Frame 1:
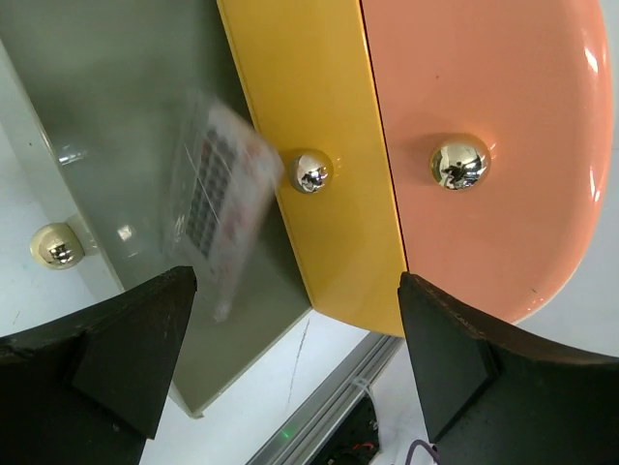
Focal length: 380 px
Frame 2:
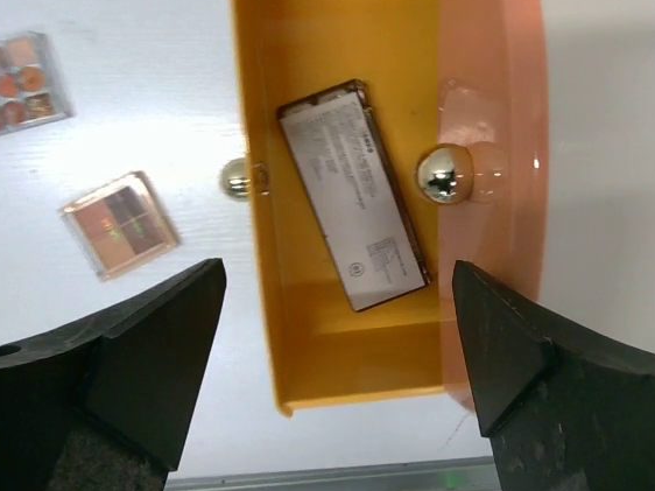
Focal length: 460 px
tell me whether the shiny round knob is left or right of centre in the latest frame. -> right
